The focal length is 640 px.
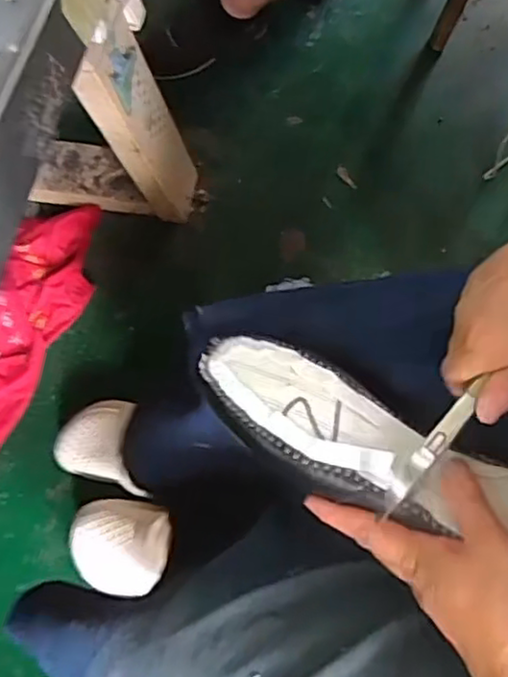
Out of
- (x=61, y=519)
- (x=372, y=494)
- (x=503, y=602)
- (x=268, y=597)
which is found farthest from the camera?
(x=61, y=519)

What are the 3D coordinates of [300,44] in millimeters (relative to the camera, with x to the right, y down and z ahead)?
(91, -577, 1170)

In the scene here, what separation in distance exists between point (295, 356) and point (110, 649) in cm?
24.3

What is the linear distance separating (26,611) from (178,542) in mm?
136

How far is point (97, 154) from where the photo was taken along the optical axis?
1.081 m

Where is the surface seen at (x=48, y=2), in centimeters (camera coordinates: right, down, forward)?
(-13.7, -22.5, 40.7)

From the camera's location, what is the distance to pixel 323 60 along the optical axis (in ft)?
3.762

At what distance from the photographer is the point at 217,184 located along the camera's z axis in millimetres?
1132

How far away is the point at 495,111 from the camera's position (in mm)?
1084

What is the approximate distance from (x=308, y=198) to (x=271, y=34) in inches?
14.65

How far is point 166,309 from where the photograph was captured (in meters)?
1.065

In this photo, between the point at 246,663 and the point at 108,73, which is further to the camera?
the point at 108,73

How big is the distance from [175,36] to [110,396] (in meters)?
0.681

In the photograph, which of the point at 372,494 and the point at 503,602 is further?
the point at 372,494

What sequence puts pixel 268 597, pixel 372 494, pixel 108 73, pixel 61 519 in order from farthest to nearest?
pixel 61 519, pixel 108 73, pixel 268 597, pixel 372 494

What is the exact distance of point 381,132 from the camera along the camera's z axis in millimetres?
1101

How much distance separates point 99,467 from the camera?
98.4 cm

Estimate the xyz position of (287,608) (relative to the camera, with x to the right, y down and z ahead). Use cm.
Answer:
(2.6, 17.6, 47.7)

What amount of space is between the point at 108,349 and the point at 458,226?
0.612m

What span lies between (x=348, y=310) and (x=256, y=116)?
77.6 centimetres

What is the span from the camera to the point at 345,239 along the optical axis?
1.070 meters

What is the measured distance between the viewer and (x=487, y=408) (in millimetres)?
392

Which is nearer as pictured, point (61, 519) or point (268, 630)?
point (268, 630)
